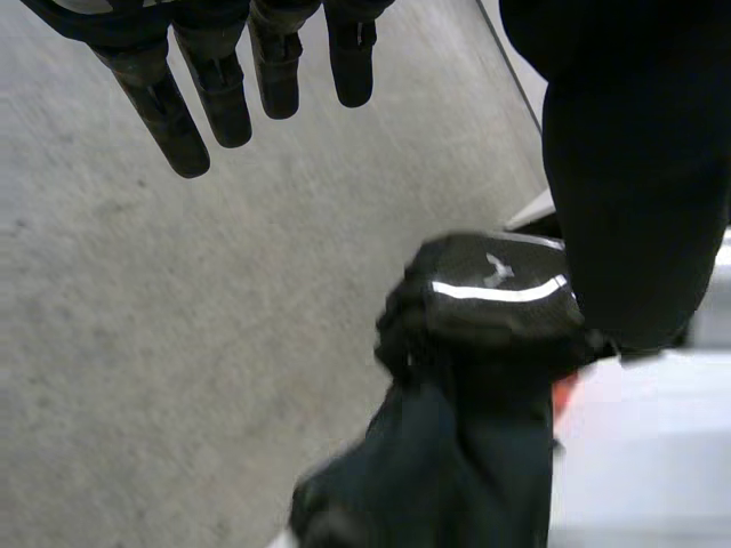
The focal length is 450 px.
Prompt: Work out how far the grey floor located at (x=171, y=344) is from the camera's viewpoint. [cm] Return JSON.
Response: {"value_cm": 67.2}

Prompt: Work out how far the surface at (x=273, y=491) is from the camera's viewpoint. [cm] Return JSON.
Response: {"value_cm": 71.6}

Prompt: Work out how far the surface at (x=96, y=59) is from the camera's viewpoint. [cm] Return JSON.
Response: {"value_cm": 72.6}

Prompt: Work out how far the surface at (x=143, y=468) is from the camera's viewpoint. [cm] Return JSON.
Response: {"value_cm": 59.2}

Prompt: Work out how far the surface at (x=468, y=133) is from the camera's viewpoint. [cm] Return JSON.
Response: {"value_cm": 177.2}

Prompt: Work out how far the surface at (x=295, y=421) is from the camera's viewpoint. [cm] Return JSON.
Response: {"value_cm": 78.5}

